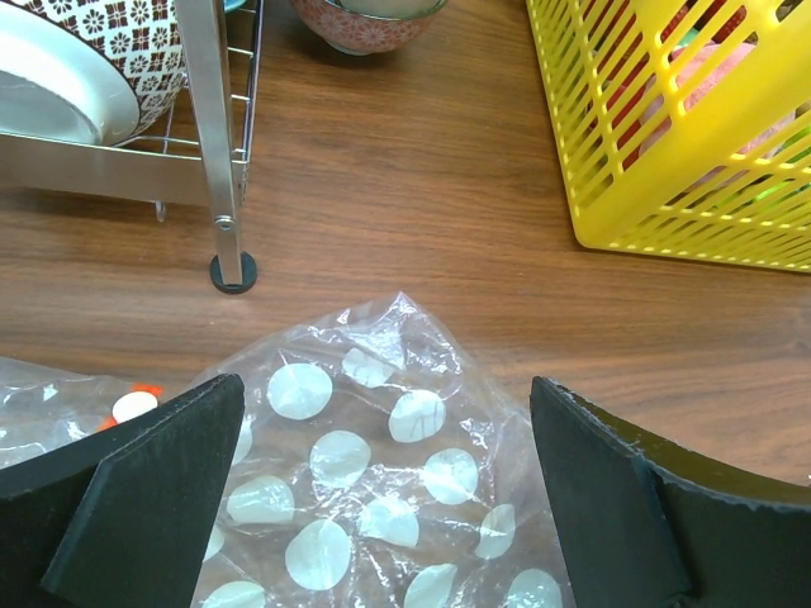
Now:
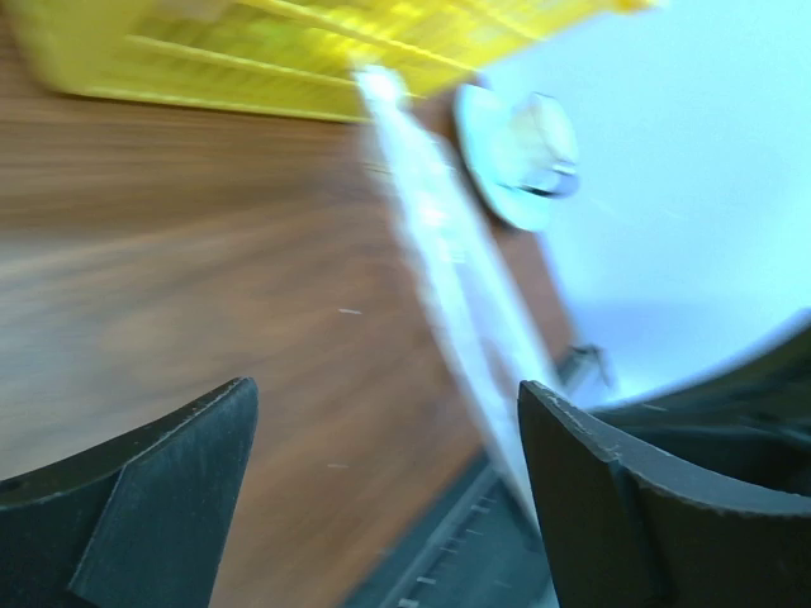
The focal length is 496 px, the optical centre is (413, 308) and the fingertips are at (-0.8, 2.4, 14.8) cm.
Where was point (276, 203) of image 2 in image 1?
[730, 345]
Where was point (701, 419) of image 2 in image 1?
out of view
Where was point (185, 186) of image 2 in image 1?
[653, 322]
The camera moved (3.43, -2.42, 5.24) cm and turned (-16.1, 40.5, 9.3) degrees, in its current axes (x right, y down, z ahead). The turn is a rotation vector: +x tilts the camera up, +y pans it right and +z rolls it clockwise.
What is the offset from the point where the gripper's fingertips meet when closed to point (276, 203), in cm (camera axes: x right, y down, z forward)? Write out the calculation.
Match in image 1: (730, 345)
Lens distortion: too large to triangulate
Depth ~ 34.1 cm
Right of the camera = (x - centre x) * depth / focal length = (276 - 413) * 34.1 / 496 = -9.4 cm
Down from the camera = (y - centre y) * depth / focal length = (203 - 308) * 34.1 / 496 = -7.2 cm
Offset = (right, down, depth) - fingertips = (-9.4, -7.2, 34.1) - (-0.8, 2.4, 14.8) = (-8.6, -9.6, 19.3) cm
Would closing now pinch that exact spot? no
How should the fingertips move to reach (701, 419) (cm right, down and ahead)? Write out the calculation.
Match in image 1: out of view, so can't triangulate
Depth ~ 19.6 cm
Right of the camera ~ 11.5 cm
Down from the camera ~ 4.5 cm
Offset = (right, down, depth) - fingertips = (11.5, 4.5, 19.6) - (-0.8, 2.4, 14.8) = (12.3, 2.1, 4.8) cm
Would closing now pinch that exact spot? no
